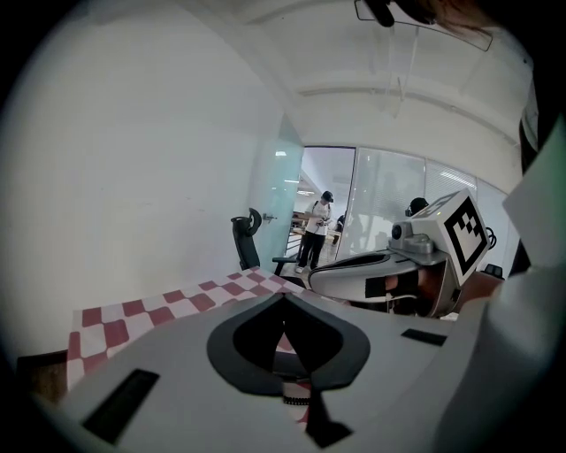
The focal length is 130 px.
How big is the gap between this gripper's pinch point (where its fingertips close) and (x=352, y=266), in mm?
66

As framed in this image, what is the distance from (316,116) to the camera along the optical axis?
1.864 metres

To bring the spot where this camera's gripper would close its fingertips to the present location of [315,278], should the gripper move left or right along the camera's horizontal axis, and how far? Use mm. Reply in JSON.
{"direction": "right", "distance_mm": 26}

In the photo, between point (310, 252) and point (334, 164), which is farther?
point (310, 252)

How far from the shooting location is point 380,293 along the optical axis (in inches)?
3.85

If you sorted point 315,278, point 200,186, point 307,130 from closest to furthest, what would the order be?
point 315,278, point 200,186, point 307,130

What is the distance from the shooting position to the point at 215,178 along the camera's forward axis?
3.215 feet

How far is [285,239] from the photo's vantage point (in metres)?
2.169

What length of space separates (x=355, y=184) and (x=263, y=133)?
57.30 inches

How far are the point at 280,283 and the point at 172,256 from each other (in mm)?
802

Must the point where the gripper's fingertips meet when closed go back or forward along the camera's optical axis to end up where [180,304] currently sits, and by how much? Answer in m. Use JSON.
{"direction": "forward", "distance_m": 0.212}

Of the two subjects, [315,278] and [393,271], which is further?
[315,278]

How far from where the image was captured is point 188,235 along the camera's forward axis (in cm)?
88.2

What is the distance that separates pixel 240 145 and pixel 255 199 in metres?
0.579

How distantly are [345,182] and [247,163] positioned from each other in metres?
1.870

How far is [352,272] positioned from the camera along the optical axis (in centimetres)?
11.3

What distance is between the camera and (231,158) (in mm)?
1060

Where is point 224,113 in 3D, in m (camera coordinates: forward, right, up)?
(0.845, -0.480, 0.928)

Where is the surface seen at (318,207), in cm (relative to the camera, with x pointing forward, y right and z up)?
(248.1, 68.2, 37.5)

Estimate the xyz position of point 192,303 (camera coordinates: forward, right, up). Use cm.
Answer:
(34.5, -29.0, -24.6)

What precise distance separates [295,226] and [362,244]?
1.487m

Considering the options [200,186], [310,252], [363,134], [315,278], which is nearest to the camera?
[315,278]

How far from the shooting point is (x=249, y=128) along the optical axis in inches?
44.06

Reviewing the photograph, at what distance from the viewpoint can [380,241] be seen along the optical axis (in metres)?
1.725

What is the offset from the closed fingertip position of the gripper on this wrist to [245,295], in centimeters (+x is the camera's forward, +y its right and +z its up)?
(35.2, -14.9, -20.6)

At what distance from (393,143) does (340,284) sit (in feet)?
8.184

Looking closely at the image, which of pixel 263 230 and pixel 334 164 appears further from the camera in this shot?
pixel 334 164
